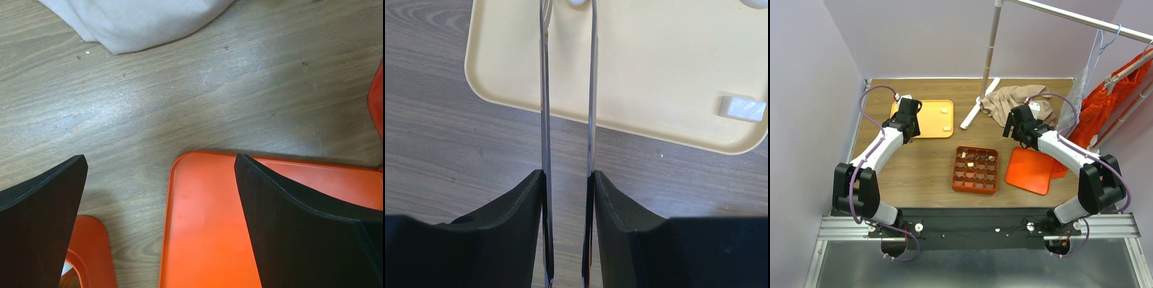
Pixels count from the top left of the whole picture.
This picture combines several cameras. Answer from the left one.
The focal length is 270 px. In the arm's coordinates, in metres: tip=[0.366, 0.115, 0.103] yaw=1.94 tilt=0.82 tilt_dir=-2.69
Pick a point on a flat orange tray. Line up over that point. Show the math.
Flat orange tray: pixel (222, 220)
Where the gripper would land: (172, 143)
Offset right in the picture ≈ 0.045 m
Offset up in the picture ≈ -0.070 m
Picture right, in the arm's axes = (cos(yaw), sin(yaw)) = (cos(1.94), sin(1.94)) = (-0.361, 0.933)
Picture up, in the arm's axes = (-sin(yaw), cos(yaw)) = (-0.933, -0.361)
Move = offset right * picture right + offset up * picture up = 0.045 * (-0.361, 0.933) + (-0.070) * (-0.933, -0.361) = (0.049, 0.067) m
New position = tip + move = (0.366, 0.115) + (0.049, 0.067) = (0.415, 0.182) m
Distance to move = sqrt(0.049^2 + 0.067^2) = 0.083 m
Lined up before the move (within 0.02 m)? 0.083 >= 0.02, so no
